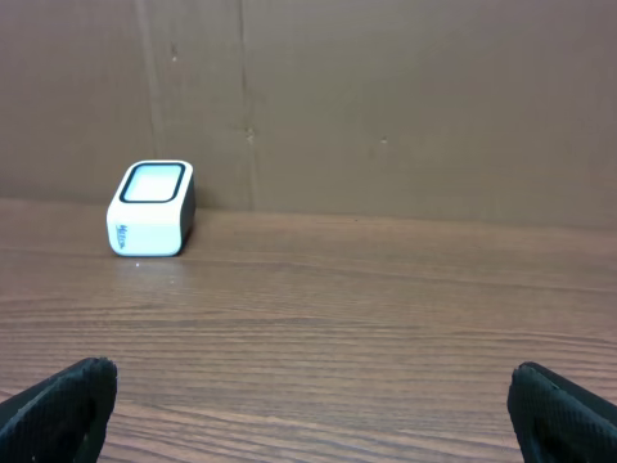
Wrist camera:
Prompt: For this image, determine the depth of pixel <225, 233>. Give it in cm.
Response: about 57.4 cm

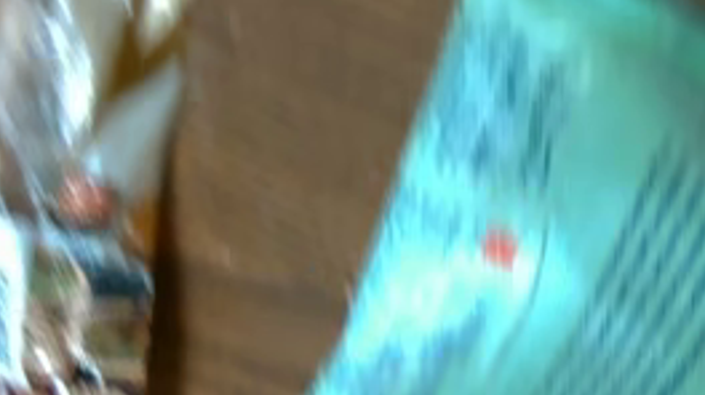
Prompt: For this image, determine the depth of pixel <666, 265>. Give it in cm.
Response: about 10.1 cm

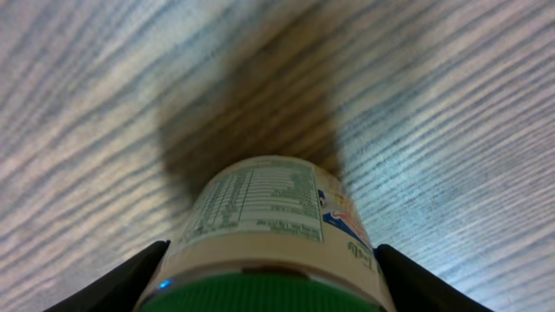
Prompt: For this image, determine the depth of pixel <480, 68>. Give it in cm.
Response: about 9.4 cm

